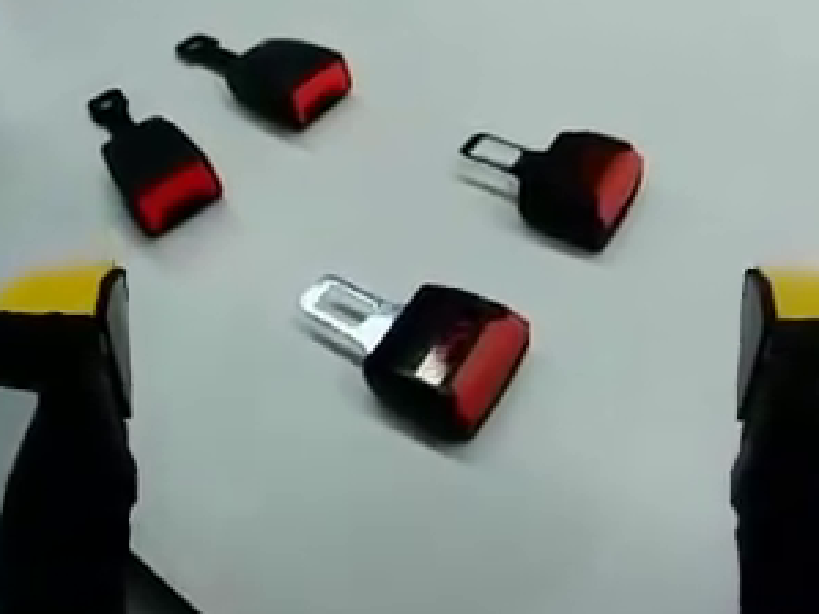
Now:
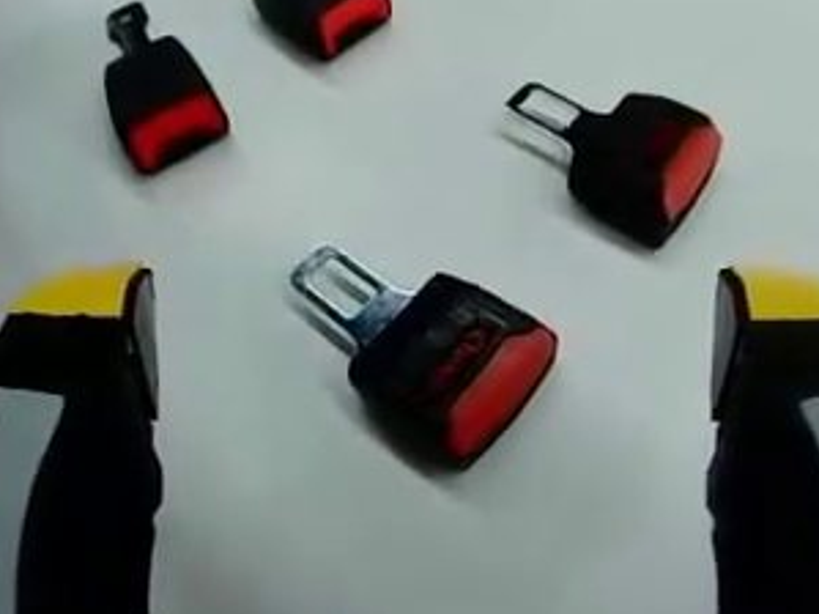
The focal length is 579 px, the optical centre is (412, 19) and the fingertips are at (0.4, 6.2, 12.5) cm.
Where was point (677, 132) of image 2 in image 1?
[605, 159]
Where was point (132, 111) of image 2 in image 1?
[136, 182]
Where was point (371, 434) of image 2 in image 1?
[383, 421]
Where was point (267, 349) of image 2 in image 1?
[285, 365]
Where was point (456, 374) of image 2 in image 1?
[452, 357]
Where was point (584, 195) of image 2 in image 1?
[533, 218]
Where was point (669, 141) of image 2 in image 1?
[599, 166]
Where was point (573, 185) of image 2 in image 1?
[523, 210]
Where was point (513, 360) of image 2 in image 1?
[497, 343]
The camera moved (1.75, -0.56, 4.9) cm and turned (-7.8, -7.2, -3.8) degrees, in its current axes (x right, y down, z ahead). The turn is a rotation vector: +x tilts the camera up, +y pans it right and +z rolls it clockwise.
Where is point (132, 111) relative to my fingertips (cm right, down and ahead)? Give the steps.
Match in image 1: (136, 182)
Lens distortion: too large to triangulate
Estimated depth ≈ 23.8 cm
Right of the camera ≈ -12.6 cm
Down from the camera ≈ 4.1 cm
From the fingertips = (right, down, depth) − fingertips = (-12.6, 4.1, 23.8) − (0.4, 6.2, 12.5) = (-13.0, -2.1, 11.3) cm
Between the fingers? no
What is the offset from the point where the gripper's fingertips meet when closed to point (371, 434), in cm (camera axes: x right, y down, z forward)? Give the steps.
Match in image 1: (383, 421)
Lens distortion: noticeable, but triangulation still works here
Without the rotation = (383, 421) rotated by (7.8, 7.2, 3.8) degrees = (433, 313)
Disparity in y = 313 − 434 = -121 px
Pixels from centre = 313 − 19 = 294 px
Depth = (focal length × move down − pixels from centre × move ahead) / disparity = (579 × (-0.56) − 294 × 4.9) / (-121) = (-324.24 − 1440.6) / (-121) = -1764.84 / (-121) = 14.6 cm
Right of the camera ≈ -1.3 cm
Down from the camera ≈ 12.9 cm
From the fingertips = (right, down, depth) − fingertips = (-1.3, 12.9, 14.6) − (0.4, 6.2, 12.5) = (-1.7, 6.7, 2.1) cm
Between the fingers? no
